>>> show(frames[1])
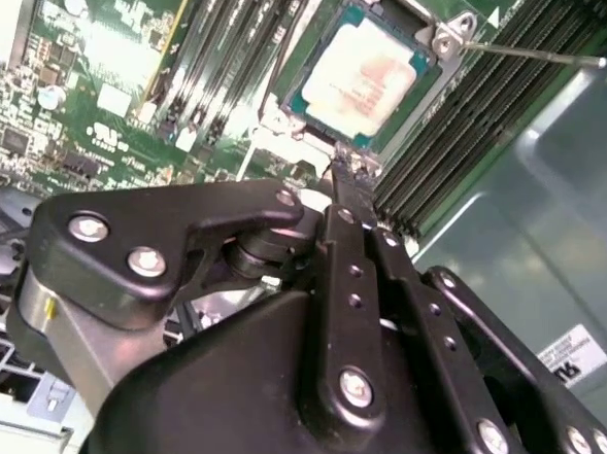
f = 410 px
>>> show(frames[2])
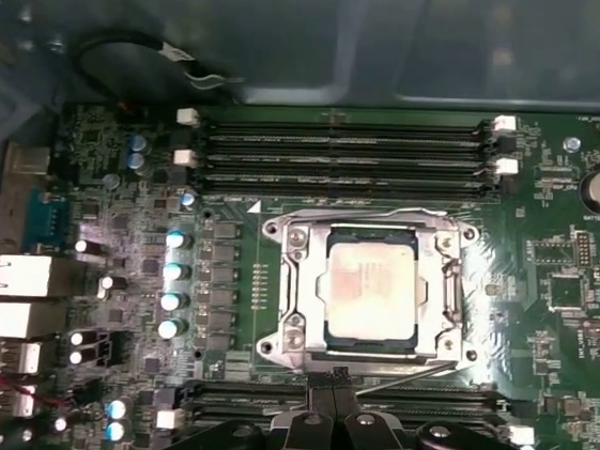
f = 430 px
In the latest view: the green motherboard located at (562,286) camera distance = 20 centimetres
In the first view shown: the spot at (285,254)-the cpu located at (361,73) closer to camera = the spot at (285,254)
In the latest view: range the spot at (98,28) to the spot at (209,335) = 13 centimetres
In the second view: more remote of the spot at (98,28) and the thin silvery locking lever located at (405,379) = the thin silvery locking lever located at (405,379)
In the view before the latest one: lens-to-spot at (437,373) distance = 8 centimetres
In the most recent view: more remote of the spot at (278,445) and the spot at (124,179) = the spot at (124,179)
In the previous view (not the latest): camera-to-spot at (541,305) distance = 17 centimetres
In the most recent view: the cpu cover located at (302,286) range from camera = 19 centimetres
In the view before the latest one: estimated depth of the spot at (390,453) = 6 centimetres
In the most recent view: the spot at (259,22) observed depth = 16 centimetres
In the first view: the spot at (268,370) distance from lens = 7 centimetres
